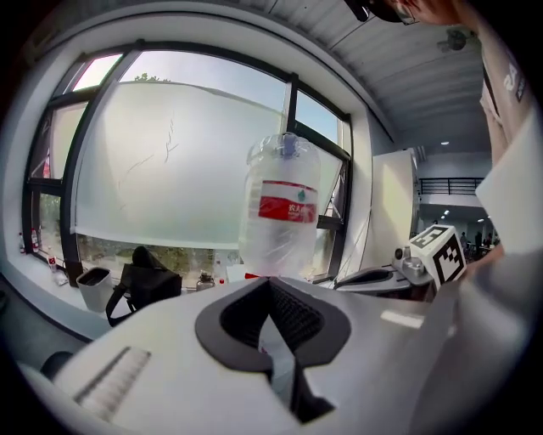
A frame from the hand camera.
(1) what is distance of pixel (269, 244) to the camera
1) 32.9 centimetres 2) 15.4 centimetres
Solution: 1
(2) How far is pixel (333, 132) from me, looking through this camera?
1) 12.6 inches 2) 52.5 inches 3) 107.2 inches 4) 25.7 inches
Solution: 2
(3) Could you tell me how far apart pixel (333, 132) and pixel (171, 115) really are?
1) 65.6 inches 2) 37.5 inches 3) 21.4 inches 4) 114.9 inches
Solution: 1
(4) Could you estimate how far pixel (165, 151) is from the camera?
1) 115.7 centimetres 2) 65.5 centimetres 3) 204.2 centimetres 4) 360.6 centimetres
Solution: 2
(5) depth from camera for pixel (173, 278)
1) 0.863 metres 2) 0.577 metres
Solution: 2
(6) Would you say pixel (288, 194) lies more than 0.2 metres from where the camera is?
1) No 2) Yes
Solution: 2
